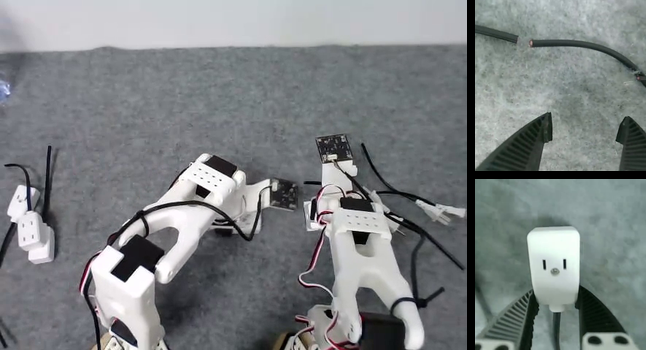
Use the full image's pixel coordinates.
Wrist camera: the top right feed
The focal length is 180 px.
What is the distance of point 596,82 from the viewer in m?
0.140

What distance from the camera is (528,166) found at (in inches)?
3.38

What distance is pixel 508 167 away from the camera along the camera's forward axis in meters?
0.082

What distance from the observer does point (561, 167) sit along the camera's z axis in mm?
145

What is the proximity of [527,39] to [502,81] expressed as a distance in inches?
1.40

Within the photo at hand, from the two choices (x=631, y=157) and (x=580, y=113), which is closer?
(x=631, y=157)

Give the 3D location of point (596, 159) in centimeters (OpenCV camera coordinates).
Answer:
(2.9, 5.8, 14.5)

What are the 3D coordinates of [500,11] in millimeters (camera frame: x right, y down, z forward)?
(-42, -52, 134)

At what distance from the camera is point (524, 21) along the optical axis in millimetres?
135

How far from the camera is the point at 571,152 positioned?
0.472ft

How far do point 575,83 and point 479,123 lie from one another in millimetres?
78

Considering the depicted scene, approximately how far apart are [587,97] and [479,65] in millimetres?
82

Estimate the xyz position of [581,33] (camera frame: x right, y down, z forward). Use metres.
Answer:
(0.016, -0.038, 0.136)

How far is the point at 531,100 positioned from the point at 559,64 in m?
0.034

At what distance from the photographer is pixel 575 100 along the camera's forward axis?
141 millimetres

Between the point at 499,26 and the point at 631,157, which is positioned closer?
the point at 631,157

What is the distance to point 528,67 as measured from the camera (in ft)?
0.452

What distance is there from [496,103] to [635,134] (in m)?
0.098

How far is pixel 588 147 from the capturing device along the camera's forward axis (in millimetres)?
144

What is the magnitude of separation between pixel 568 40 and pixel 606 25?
0.030m

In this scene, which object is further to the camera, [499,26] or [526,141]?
[499,26]
